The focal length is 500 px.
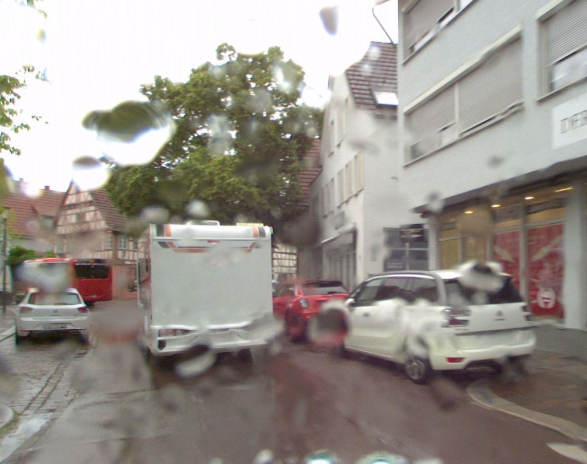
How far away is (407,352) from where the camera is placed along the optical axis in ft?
23.6

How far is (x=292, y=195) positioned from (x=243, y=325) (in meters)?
13.5

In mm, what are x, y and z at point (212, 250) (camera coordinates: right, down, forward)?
(-1376, 345, 9188)

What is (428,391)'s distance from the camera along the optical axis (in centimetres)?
648

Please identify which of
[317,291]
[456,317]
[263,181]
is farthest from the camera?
[263,181]

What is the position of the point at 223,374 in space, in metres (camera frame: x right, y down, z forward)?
(-1.18, 2.49, 8.79)

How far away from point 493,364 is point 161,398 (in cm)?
551

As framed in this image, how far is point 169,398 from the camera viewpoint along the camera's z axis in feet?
28.0

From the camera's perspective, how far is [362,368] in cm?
824

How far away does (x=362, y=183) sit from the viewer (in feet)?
57.7

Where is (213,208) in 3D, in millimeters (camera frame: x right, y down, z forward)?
(-3149, -929, 21425)

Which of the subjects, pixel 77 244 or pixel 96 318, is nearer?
pixel 96 318

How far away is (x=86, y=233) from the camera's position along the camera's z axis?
4413cm

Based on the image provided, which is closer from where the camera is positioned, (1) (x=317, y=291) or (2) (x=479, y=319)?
(2) (x=479, y=319)

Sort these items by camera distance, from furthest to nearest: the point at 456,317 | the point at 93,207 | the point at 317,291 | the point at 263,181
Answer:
the point at 93,207 > the point at 263,181 > the point at 317,291 > the point at 456,317

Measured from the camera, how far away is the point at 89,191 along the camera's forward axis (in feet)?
144

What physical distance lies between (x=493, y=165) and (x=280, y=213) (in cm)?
1354

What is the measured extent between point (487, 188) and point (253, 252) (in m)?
5.00

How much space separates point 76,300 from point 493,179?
1080 centimetres

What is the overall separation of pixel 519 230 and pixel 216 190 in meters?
12.3

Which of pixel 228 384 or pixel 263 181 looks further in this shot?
pixel 263 181

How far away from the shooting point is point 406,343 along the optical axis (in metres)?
7.30

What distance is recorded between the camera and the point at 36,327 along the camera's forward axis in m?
13.2
